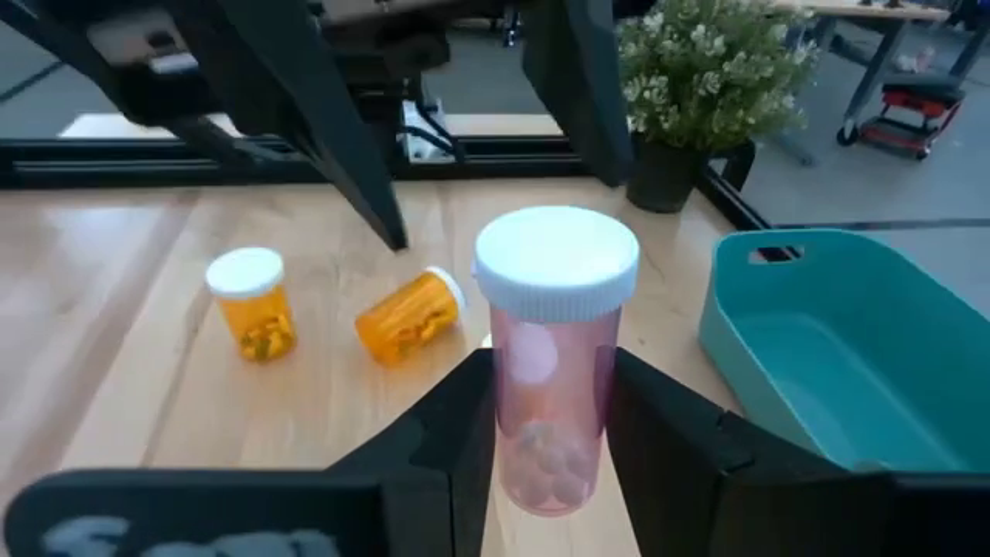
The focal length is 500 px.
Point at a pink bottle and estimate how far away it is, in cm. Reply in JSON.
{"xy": [554, 252], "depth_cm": 7.8}
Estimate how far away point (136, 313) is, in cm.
36.2
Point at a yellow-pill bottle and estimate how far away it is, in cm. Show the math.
Pixel: (245, 273)
Edge pixels: (233, 250), (284, 352)
Size in the image = √((284 − 233)² + (352 − 250)²) = 114 px
True size ≈ 7.6 cm
Depth = focal length × true size ÷ size in the image = 500 × 7.6 ÷ 114 = 33.3 cm
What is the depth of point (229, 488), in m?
0.034
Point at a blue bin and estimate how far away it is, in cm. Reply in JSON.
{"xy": [846, 345], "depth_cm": 38.0}
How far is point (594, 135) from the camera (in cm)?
12.4
